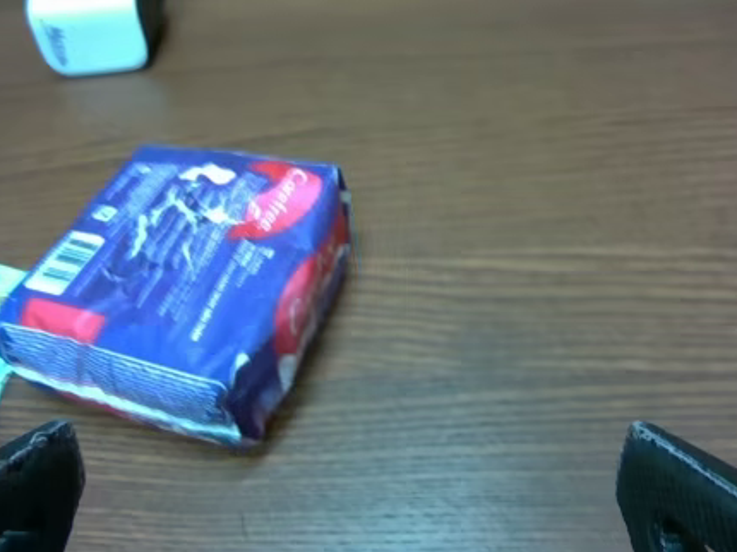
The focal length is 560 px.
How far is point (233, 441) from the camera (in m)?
0.217
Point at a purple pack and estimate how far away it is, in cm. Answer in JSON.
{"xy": [158, 319], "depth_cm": 21.2}
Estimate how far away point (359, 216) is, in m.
0.320
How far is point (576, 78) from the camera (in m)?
0.394
